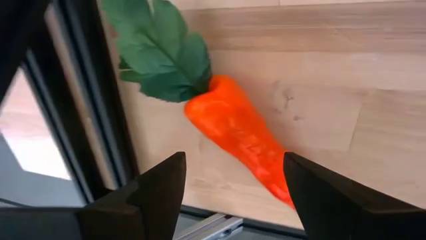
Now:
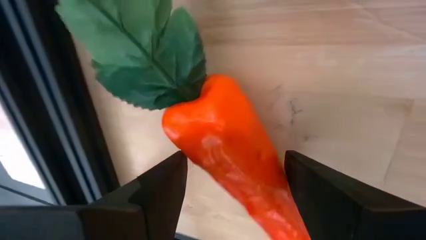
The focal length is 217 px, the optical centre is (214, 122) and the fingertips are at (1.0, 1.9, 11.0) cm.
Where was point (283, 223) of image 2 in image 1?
[277, 179]
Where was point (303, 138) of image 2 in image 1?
[294, 118]
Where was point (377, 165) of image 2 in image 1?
[344, 137]
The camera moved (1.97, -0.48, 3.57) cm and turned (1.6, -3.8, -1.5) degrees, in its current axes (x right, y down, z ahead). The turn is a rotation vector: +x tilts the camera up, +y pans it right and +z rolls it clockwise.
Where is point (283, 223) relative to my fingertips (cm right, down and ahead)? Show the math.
In image 1: (277, 179)
Lens distortion: small
Without the rotation = (277, 179) rotated by (-1.6, 3.8, 1.5) degrees = (292, 189)
Disparity in y = 189 − 223 = -34 px
Pixels from centre = 189 − 122 = 67 px
Depth = (focal length × move down − pixels from centre × move ahead) ÷ disparity = (217 × (-0.48) − 67 × 3.57) ÷ (-34) = (-104.16 − 239.19) ÷ (-34) = -343.35 ÷ (-34) = 10.1 cm
Right of the camera = (x − centre x) × depth ÷ focal length = (283 − 214) × 10.1 ÷ 217 = 3.2 cm
Down from the camera = (y − centre y) × depth ÷ focal length = (223 − 122) × 10.1 ÷ 217 = 4.7 cm
From the fingertips = (right, down, depth) − fingertips = (3.2, 4.7, 10.1) − (1.0, 1.9, 11.0) = (2.2, 2.8, -0.9) cm
Between the fingers? no
